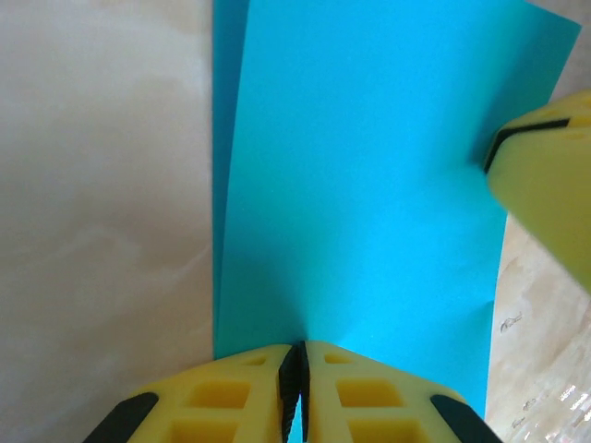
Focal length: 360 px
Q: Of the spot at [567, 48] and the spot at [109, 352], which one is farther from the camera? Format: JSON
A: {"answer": "spot at [567, 48]"}
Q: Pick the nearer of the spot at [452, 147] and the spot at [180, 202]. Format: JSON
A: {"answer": "spot at [180, 202]"}
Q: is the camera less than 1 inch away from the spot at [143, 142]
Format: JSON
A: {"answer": false}
